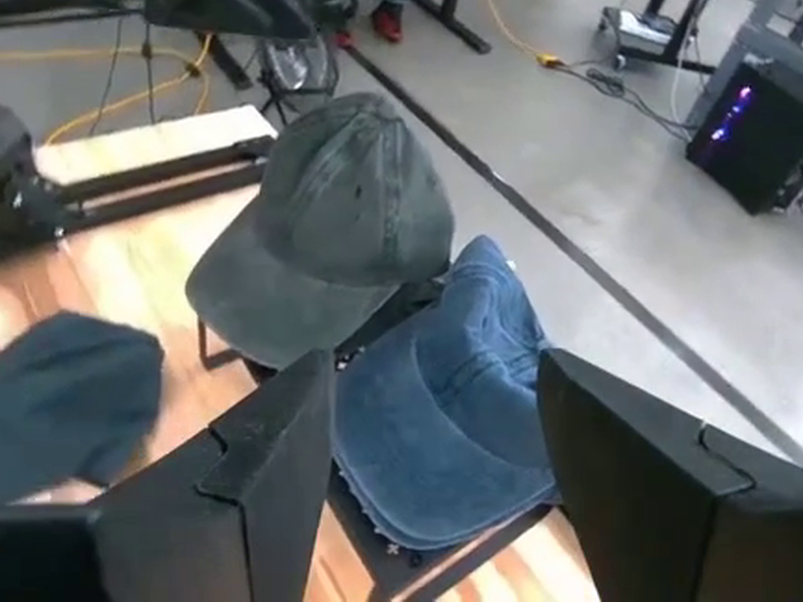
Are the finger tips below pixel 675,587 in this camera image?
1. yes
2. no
2
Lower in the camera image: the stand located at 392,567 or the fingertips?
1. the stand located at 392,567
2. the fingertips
1
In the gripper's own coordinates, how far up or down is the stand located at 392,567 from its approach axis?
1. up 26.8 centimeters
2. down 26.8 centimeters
2
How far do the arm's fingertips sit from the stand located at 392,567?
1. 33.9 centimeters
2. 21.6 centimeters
1
